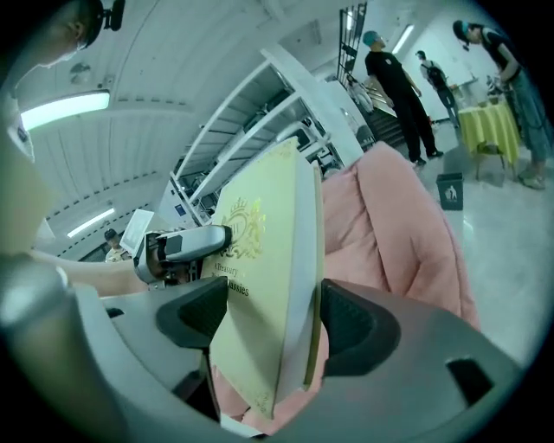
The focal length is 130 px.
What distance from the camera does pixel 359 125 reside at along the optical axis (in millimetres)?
2249

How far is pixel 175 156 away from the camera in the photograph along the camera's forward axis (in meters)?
2.17

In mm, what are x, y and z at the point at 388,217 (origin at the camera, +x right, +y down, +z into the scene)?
(264, -1, 253)

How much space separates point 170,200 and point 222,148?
4.07m

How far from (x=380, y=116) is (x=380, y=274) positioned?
4341mm

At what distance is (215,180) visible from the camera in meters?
1.56

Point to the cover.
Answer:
(259, 285)

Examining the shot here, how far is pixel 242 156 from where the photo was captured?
55.71 inches

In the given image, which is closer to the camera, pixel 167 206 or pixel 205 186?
pixel 205 186

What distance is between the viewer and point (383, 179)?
26.0cm

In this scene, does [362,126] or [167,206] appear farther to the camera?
[167,206]

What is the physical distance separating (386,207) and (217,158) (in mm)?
2219

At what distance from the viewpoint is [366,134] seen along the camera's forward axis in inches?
73.37

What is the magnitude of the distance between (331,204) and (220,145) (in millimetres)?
1837

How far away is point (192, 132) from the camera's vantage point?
1836mm

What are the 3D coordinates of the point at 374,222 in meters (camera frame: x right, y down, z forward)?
(0.259, 0.012, 0.297)

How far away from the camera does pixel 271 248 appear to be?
7.9cm

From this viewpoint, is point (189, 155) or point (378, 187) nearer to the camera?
point (378, 187)
